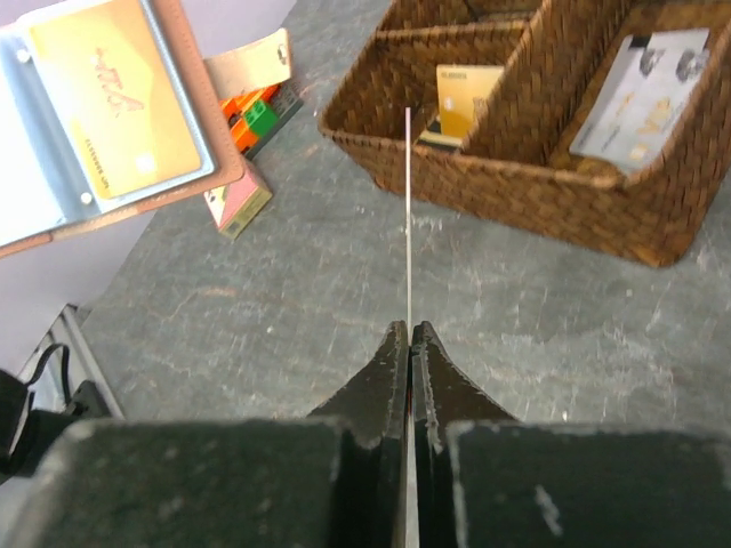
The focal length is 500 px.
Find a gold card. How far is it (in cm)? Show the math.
Pixel: (97, 54)
Edge pixels: (63, 117), (167, 76)
Size in pixels = sqrt((167 - 63)**2 + (117 - 76)**2) = 112 px
True size ~ 5.4 cm
Depth = focal length * true size / size in pixels = 500 * 5.4 / 112 = 24.1 cm
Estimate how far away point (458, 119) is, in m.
0.382
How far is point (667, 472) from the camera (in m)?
0.032
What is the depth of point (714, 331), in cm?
23.8
